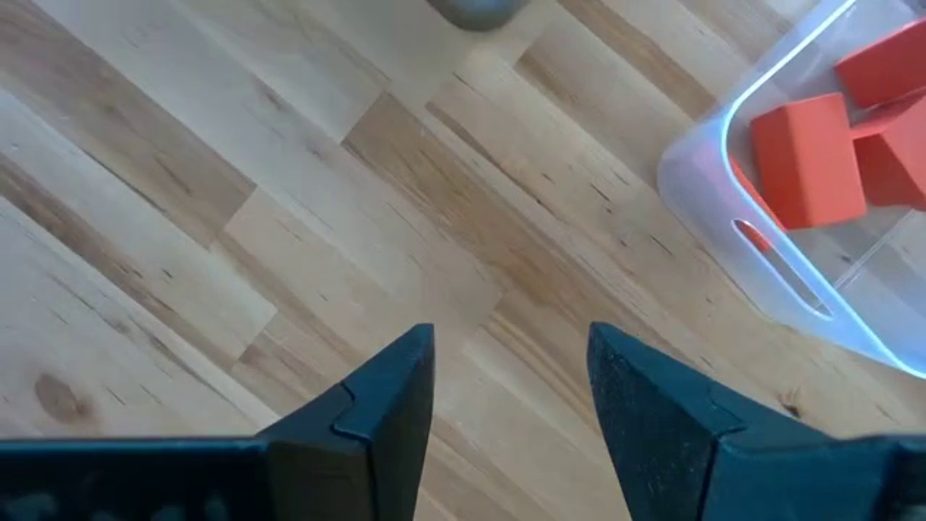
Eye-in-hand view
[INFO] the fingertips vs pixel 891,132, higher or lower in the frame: lower
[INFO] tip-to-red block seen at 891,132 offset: right: 19.3 cm, up: 3.5 cm and forward: 13.8 cm
